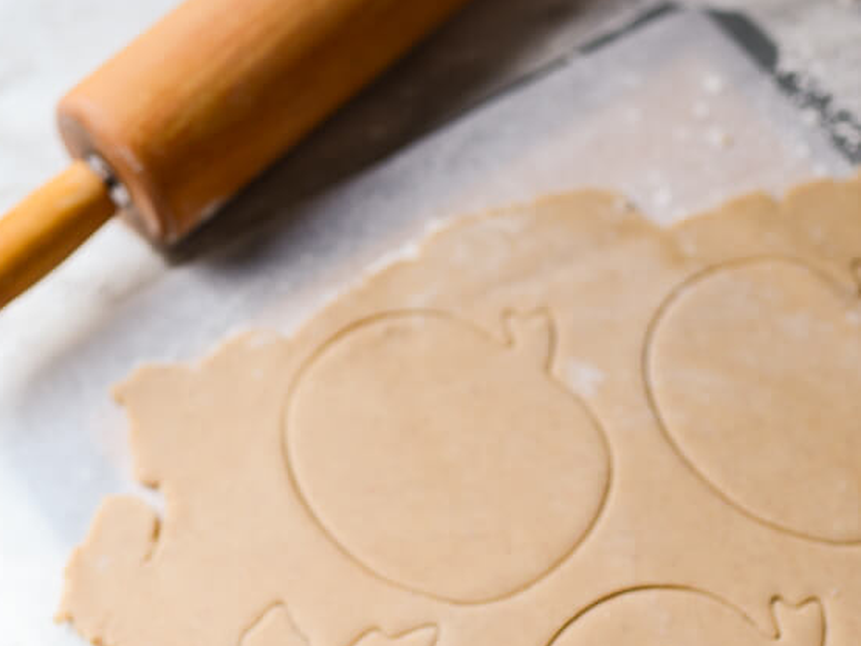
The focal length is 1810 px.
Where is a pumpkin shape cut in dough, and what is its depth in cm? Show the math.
Pixel: (446, 453)
Opposite edges: (295, 388), (592, 521)
Apparent span = √((592 − 295)² + (521 − 388)²) = 325 px
True span ≈ 8.5 cm
Distance = focal length × true span / apparent span = 1810 × 8.5 / 325 = 47.3 cm
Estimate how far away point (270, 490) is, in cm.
46.8
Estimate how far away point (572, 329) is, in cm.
48.8
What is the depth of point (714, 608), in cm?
44.9
